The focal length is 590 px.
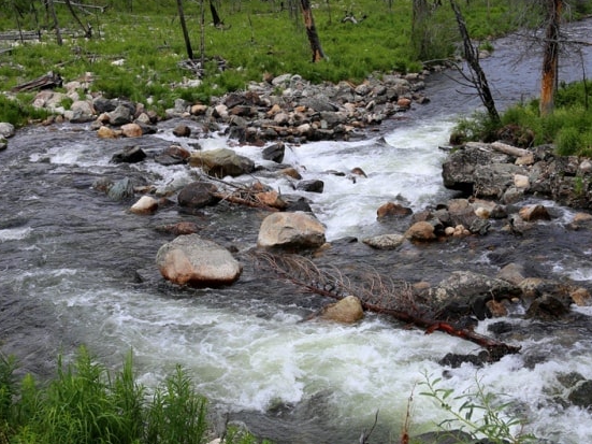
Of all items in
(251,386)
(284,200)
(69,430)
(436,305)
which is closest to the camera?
(69,430)

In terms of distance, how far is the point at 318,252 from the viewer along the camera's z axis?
9922mm

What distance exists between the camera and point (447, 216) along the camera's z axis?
10.6 metres

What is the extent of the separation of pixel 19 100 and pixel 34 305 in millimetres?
12571

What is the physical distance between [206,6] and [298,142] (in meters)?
33.6

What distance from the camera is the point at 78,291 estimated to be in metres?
8.63

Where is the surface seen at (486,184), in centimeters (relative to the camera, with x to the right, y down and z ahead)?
(392, -77, 1212)

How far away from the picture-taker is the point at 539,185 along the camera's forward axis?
11.8 metres

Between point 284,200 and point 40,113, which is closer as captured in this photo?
point 284,200

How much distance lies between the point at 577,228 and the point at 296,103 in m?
11.2

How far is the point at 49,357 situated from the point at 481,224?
7.09m

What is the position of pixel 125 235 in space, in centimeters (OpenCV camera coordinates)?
(-304, 25, 1068)

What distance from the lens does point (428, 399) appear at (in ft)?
19.6

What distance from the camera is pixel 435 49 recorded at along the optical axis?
84.0 feet

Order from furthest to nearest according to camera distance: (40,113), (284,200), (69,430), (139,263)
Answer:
1. (40,113)
2. (284,200)
3. (139,263)
4. (69,430)

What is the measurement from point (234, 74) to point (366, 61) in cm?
607

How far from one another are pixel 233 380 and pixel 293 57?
20.3m

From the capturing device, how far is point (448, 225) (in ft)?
34.3

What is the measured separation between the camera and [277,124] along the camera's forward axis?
17644 mm

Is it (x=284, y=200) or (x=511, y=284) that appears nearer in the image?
(x=511, y=284)

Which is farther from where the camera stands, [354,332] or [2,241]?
[2,241]

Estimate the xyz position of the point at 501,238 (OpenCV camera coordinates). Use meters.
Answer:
(3.47, 0.27, 9.95)

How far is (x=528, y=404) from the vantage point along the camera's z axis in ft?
18.8
